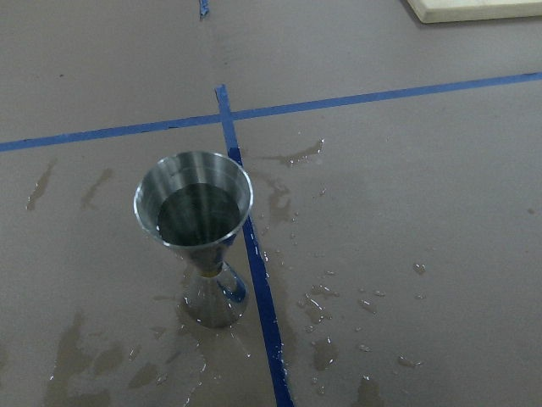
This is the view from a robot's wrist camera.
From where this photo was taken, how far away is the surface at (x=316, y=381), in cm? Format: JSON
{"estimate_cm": 23.2}

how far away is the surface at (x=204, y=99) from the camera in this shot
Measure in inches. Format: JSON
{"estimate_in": 14.1}

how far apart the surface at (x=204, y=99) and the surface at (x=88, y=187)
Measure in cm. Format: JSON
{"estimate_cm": 12.8}

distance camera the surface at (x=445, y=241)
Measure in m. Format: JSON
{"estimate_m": 0.285}

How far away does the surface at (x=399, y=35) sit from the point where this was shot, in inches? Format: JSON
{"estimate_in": 16.5}

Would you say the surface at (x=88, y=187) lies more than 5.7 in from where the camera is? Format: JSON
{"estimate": true}

